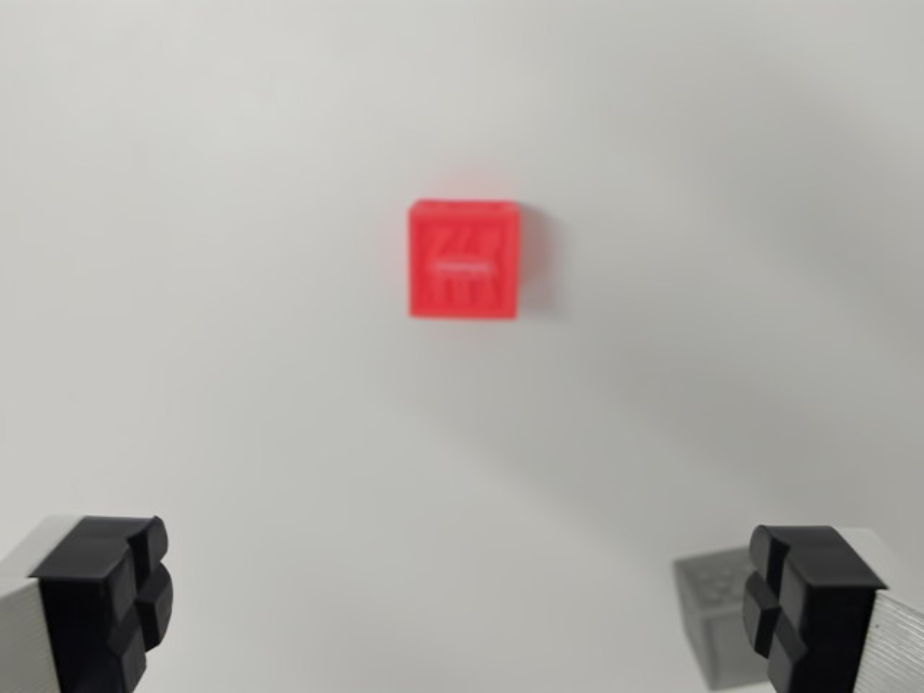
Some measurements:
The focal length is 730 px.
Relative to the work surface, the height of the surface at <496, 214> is 50 millimetres.
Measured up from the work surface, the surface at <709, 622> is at 53 millimetres.
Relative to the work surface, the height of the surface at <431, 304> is 54 millimetres.
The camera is 405 millimetres above the work surface.
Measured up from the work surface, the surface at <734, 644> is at 53 millimetres.
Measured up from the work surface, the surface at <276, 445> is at 0 millimetres.
